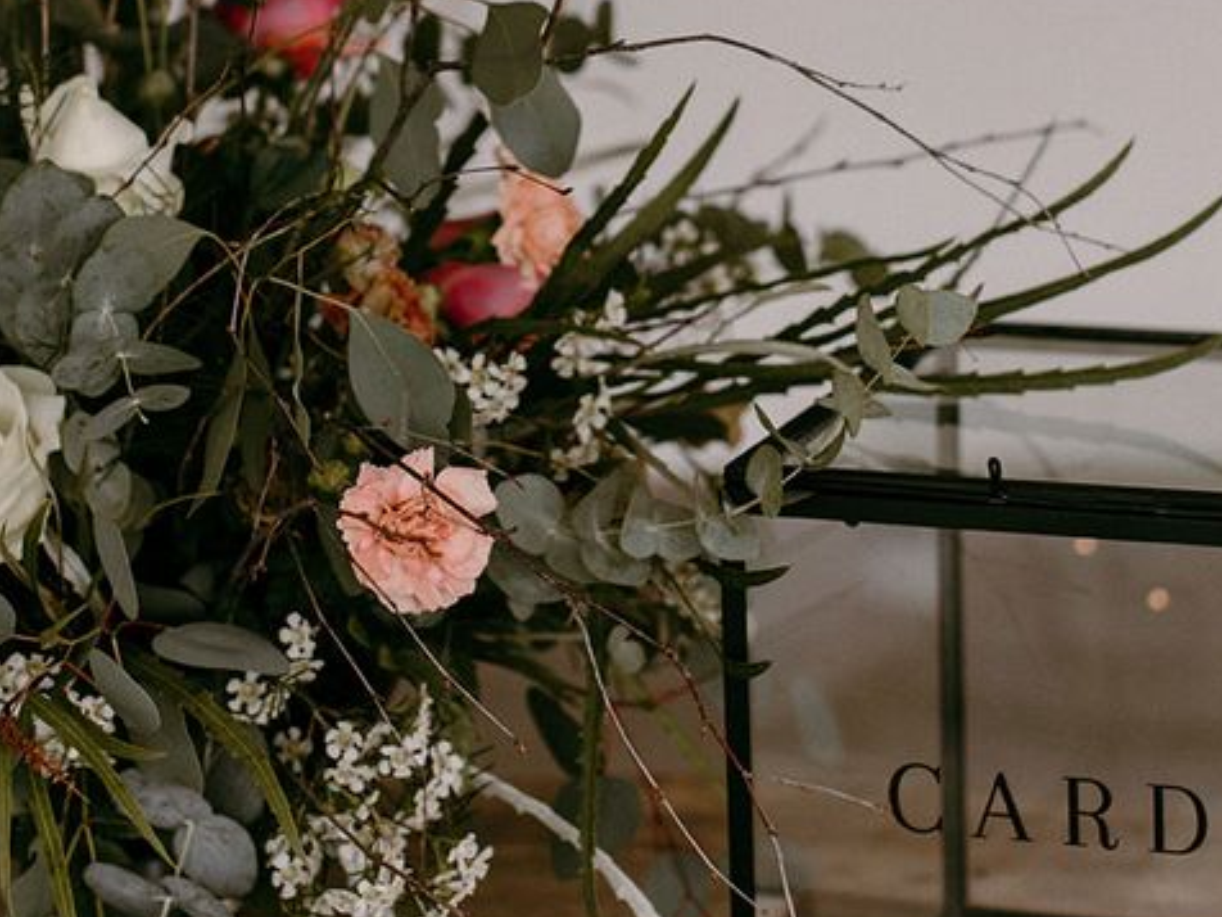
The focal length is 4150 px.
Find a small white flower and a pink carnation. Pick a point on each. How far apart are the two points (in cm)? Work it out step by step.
Small white flower: pixel (106, 147), depth ≈ 137.7 cm
Pink carnation: pixel (417, 530), depth ≈ 130.9 cm
Offset in the image plane ≈ 16.3 cm
Depth offset = 137.7 - 130.9 = 6.8 cm
Total distance = √(offset in the image plane² + depth offset²) = √(16.3² + 6.8²) = 17.7 cm
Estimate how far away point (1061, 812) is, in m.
1.424
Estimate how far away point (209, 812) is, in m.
1.371
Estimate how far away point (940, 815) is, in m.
1.457
